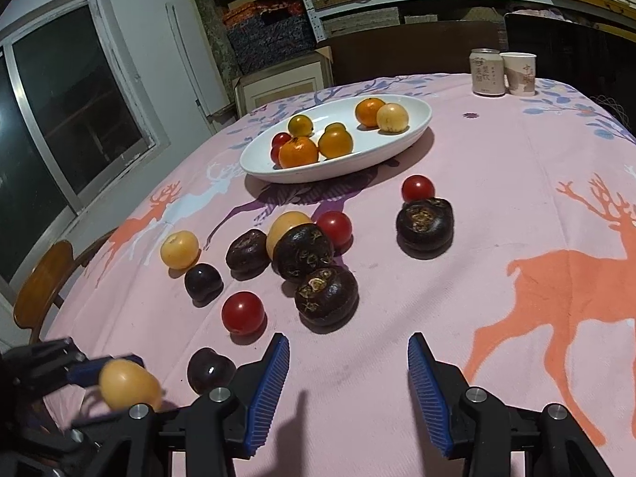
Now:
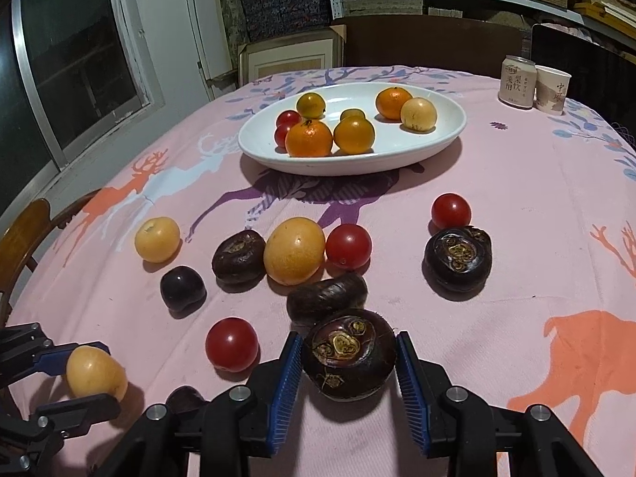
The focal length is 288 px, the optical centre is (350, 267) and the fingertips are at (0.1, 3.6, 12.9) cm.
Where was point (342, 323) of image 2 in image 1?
[317, 274]
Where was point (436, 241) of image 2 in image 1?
[403, 213]
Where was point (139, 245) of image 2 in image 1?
[164, 255]
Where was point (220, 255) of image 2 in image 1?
[231, 250]
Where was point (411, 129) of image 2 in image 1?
[387, 132]
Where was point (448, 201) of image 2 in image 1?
[413, 181]
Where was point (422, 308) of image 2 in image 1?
[396, 268]
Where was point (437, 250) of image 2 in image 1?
[403, 219]
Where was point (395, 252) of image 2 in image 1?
[373, 230]
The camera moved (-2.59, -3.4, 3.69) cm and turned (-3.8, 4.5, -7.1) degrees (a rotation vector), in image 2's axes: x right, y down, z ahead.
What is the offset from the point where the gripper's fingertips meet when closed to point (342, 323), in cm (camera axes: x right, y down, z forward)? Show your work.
Same point in image 1: (317, 274)
Lens distortion: small
Without the rotation = (317, 274) rotated by (3.8, -4.5, 7.1) degrees = (294, 249)
Disparity in y = 249 − 323 = -74 px
Pixels from centre = 249 − 267 = -18 px
Depth = (focal length × move down − pixels from centre × move ahead) / disparity = (288 × (-3.4) − (-18) × 3.69) / (-74) = (-979.2 − (-66.42)) / (-74) = -912.78 / (-74) = 12.3 cm
Right of the camera = (x − centre x) × depth / focal length = (342 − 350) × 12.3 / 288 = -0.3 cm
Down from the camera = (y − centre y) × depth / focal length = (323 − 267) × 12.3 / 288 = 2.4 cm
Offset = (right, down, depth) − fingertips = (-0.3, 2.4, 12.3) − (0.1, 3.6, 12.9) = (-0.4, -1.2, -0.6) cm
Between the fingers? maybe
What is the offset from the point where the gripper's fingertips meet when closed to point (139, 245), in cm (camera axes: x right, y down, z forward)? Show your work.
Same point in image 1: (164, 255)
Lens distortion: too large to triangulate
Depth ≈ 19.5 cm
Right of the camera ≈ -17.8 cm
Down from the camera ≈ -1.8 cm
Offset = (right, down, depth) − fingertips = (-17.8, -1.8, 19.5) − (0.1, 3.6, 12.9) = (-17.9, -5.4, 6.6) cm
Between the fingers? no
